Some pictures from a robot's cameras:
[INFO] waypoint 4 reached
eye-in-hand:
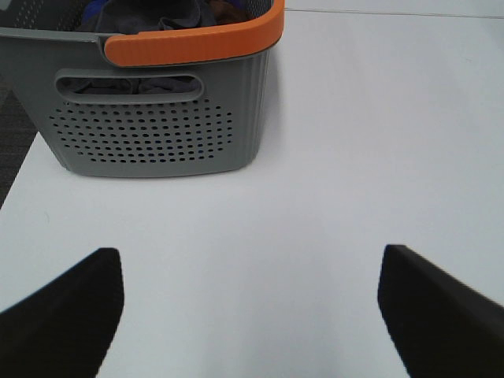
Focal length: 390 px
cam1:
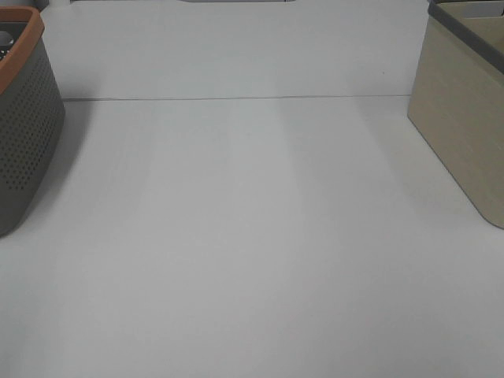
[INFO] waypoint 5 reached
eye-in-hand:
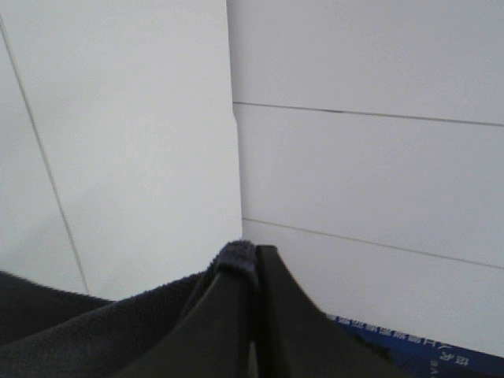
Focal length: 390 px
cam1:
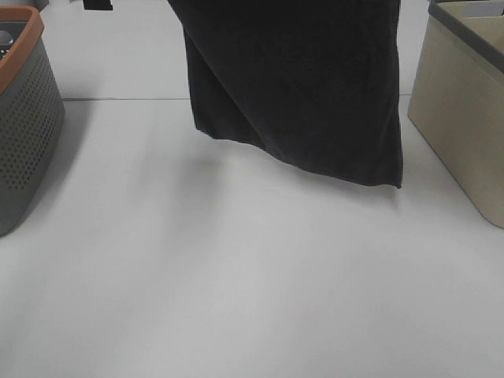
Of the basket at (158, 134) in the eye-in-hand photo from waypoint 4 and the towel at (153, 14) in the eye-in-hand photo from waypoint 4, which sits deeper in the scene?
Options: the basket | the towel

the towel

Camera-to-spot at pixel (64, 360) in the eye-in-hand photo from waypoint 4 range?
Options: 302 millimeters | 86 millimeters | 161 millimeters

86 millimeters

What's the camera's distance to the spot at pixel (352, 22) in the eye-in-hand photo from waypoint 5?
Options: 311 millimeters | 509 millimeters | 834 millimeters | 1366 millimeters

834 millimeters

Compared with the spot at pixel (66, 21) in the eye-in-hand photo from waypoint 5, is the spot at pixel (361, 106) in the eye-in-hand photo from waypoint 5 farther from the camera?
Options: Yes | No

Yes

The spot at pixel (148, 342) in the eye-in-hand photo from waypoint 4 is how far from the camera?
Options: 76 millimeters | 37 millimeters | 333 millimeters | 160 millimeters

333 millimeters

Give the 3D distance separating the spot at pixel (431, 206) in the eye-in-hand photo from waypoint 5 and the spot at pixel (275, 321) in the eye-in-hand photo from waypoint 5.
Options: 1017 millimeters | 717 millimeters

1017 millimeters

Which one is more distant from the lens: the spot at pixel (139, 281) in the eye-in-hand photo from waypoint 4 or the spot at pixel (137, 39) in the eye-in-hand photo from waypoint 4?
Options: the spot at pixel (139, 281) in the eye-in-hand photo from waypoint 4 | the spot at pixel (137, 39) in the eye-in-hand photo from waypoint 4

the spot at pixel (139, 281) in the eye-in-hand photo from waypoint 4

